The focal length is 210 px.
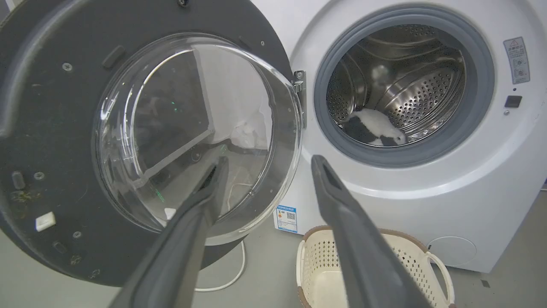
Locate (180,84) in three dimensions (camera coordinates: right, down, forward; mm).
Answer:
(-113, -80, 255)

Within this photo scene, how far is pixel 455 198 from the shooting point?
1.522 ft

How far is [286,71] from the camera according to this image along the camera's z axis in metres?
0.422

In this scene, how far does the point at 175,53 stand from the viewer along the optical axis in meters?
0.247

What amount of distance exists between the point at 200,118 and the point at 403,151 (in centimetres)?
48.0

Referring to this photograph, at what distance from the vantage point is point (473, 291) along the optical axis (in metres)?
0.510

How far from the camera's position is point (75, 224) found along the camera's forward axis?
0.207m

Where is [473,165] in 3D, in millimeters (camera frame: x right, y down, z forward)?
(439, 34, 435)

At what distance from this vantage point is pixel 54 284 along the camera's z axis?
65.2 centimetres

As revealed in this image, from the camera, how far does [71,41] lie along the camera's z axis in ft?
0.599

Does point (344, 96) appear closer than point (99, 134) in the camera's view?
No

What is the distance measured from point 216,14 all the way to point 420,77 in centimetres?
68.0

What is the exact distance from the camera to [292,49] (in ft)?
1.500

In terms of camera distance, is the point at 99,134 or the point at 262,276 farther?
the point at 262,276

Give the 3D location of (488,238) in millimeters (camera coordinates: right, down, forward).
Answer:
(525, 213, 474)

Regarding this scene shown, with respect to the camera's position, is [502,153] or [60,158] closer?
[60,158]

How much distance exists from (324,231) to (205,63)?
498 millimetres

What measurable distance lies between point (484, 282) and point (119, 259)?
2.770 feet

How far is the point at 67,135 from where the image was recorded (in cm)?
18.8

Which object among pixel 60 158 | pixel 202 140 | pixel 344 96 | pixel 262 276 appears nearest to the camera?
pixel 60 158

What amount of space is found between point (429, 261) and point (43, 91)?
0.703m

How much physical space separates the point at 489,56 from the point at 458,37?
65 millimetres

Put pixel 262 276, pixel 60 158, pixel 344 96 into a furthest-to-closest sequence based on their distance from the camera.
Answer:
1. pixel 344 96
2. pixel 262 276
3. pixel 60 158
